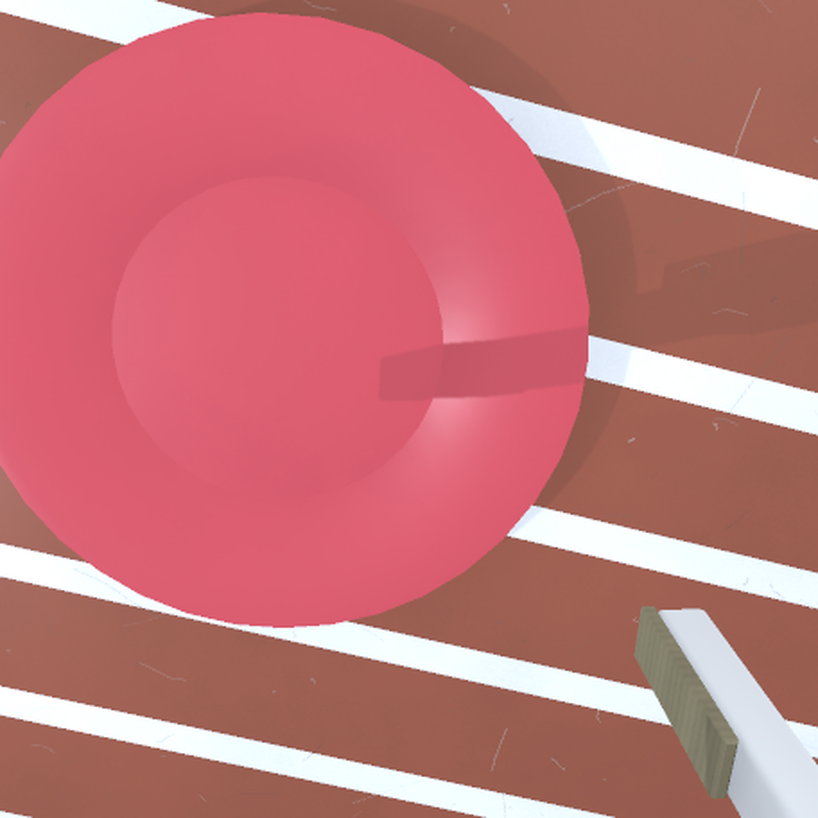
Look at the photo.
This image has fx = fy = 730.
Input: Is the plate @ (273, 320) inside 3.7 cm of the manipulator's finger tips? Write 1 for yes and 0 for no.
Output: 0
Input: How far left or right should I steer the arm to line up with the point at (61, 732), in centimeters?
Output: left: 8 cm
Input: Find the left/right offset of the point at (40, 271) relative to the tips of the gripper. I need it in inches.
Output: left: 3 in
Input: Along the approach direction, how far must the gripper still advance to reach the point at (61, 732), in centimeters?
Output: approx. 8 cm
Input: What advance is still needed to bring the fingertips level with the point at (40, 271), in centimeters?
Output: approx. 7 cm
